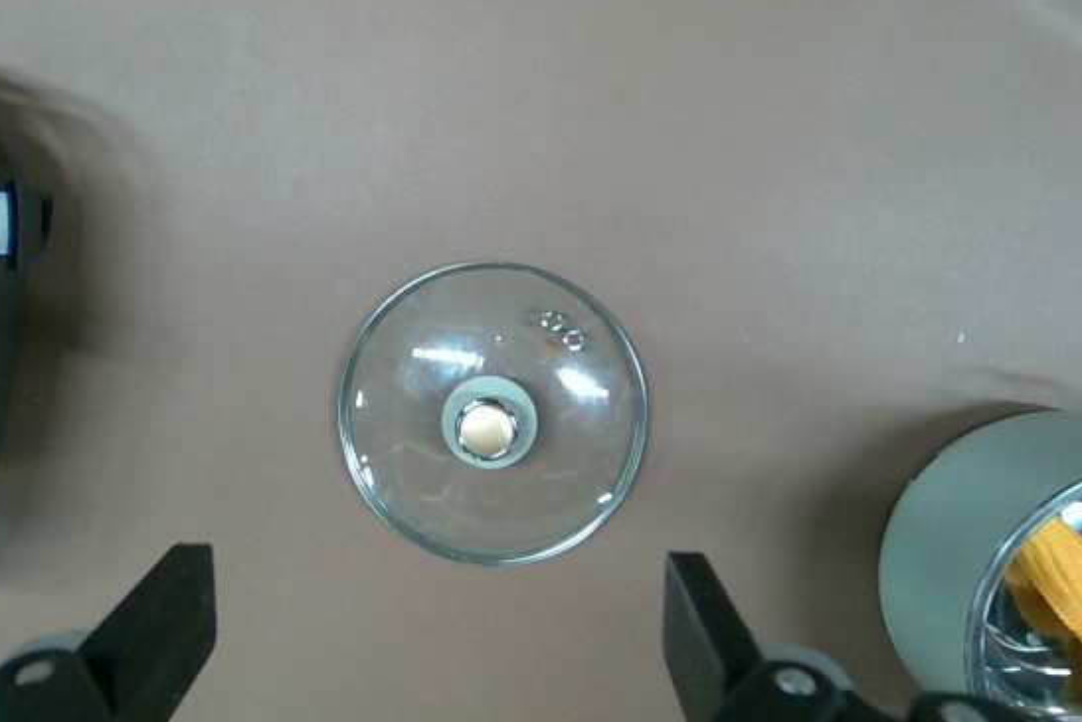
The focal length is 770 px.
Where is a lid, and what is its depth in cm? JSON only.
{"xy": [493, 410], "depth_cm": 54.8}
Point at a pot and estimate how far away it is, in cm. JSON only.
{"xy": [988, 562], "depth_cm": 46.1}
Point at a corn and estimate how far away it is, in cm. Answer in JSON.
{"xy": [1075, 580], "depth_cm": 51.0}
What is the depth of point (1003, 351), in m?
0.579
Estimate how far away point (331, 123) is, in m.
0.594
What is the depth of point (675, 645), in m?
0.144
